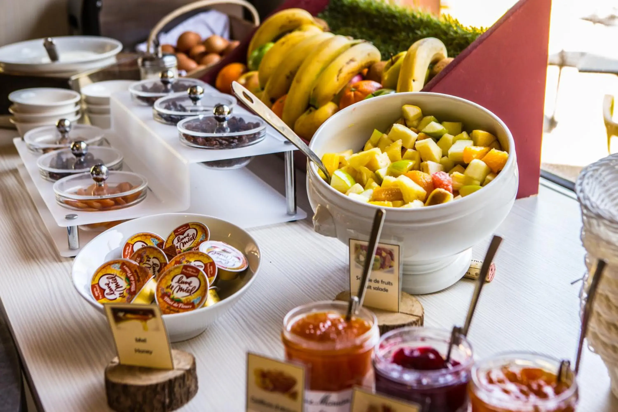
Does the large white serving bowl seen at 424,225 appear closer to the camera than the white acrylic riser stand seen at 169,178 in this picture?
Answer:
yes
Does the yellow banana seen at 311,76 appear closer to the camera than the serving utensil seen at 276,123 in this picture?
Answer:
no
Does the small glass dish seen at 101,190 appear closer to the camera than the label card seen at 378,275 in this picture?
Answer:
no
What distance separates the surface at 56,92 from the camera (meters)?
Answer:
1.851 meters
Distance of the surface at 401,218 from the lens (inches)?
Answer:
44.6 inches
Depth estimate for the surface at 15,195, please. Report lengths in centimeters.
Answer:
157.4 centimeters
